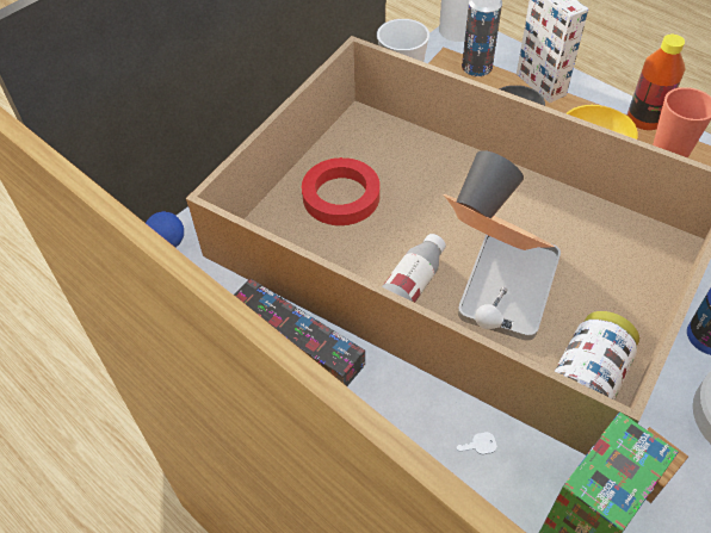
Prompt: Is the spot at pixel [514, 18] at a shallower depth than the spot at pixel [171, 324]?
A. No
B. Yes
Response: A

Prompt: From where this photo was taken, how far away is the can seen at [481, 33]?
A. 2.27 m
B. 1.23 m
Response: B

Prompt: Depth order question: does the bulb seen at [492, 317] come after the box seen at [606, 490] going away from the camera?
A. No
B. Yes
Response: B

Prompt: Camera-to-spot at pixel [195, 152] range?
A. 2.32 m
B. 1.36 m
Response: B

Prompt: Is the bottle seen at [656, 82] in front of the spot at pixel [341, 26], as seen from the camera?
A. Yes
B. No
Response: A

